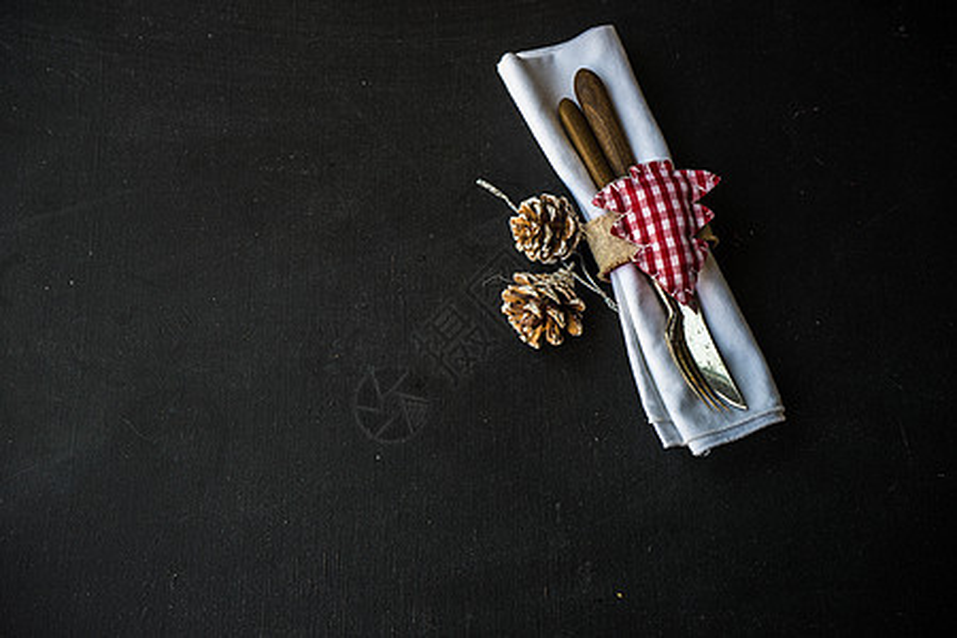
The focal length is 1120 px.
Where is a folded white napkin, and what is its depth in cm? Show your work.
Location: (630, 286)
Opposite edges: (553, 47), (732, 439)
Apparent size = √((732 - 553)² + (439 - 47)²) = 431 px
Actual size ≈ 25.4 cm
Distance = focal length · actual size / apparent size = 1120 · 25.4 / 431 = 66.0 cm
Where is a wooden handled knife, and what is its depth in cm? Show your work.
Location: (619, 162)
Opposite edges: (577, 73), (730, 405)
Apparent size = √((730 - 577)² + (405 - 73)²) = 366 px
Actual size ≈ 22.3 cm
Distance = focal length · actual size / apparent size = 1120 · 22.3 / 366 = 68.2 cm
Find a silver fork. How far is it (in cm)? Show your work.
Location: (685, 354)
Opposite edges: (651, 277), (717, 411)
Apparent size = √((717 - 651)² + (411 - 277)²) = 149 px
Actual size ≈ 8.7 cm
Distance = focal length · actual size / apparent size = 1120 · 8.7 / 149 = 65.4 cm
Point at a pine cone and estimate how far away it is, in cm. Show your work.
Location: (543, 307)
Opposite edges: (502, 294), (579, 317)
Apparent size = √((579 - 502)² + (317 - 294)²) = 80 px
Actual size ≈ 4.7 cm
Distance = focal length · actual size / apparent size = 1120 · 4.7 / 80 = 65.8 cm
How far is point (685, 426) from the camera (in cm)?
64.4
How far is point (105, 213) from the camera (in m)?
0.69
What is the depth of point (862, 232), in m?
0.69
